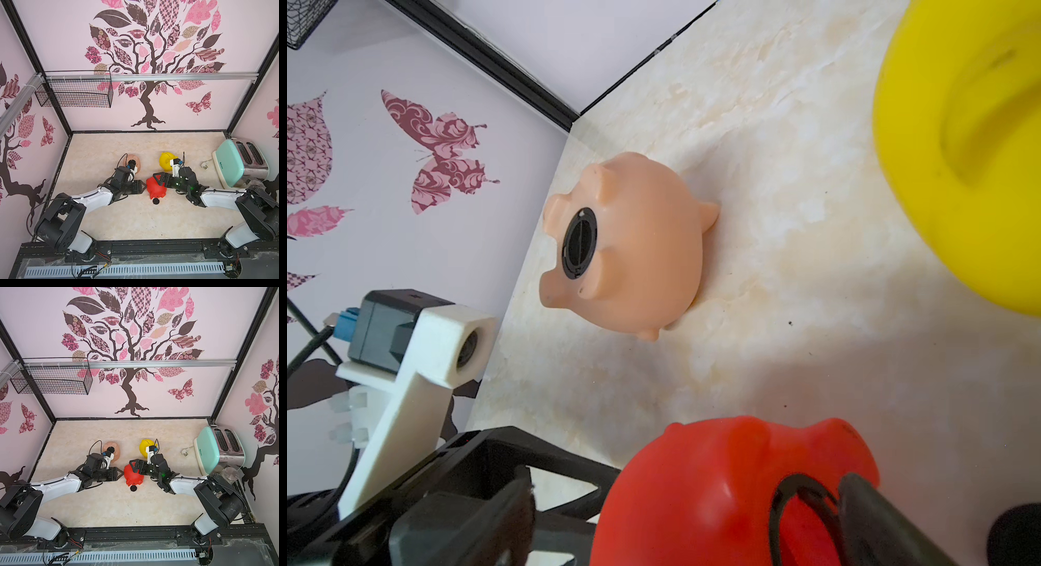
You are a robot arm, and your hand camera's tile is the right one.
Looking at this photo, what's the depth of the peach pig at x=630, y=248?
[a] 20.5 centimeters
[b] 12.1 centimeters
[a]

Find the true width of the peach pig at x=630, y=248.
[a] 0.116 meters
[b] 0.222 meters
[a]

